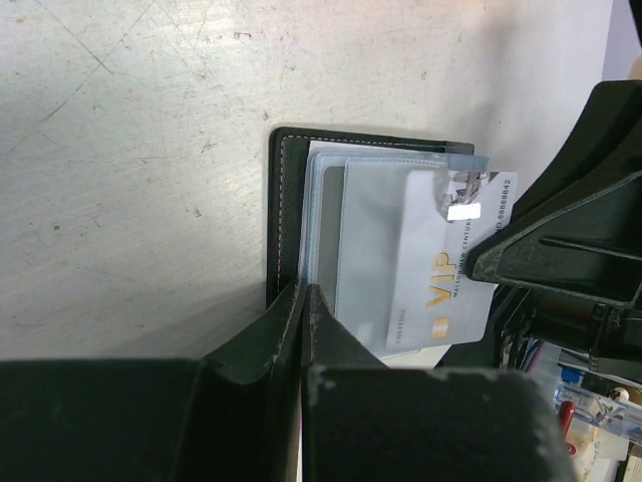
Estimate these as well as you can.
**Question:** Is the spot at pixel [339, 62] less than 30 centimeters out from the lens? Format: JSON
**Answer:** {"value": true}

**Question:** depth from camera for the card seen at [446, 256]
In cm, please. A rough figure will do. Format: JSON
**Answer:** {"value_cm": 18}

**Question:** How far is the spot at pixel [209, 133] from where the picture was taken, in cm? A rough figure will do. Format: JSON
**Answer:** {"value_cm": 12}

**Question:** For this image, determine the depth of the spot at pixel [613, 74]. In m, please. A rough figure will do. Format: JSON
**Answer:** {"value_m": 0.53}

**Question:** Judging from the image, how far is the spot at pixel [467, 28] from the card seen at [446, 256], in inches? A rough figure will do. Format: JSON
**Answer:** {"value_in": 5}

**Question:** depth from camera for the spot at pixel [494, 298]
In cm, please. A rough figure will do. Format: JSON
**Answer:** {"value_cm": 35}

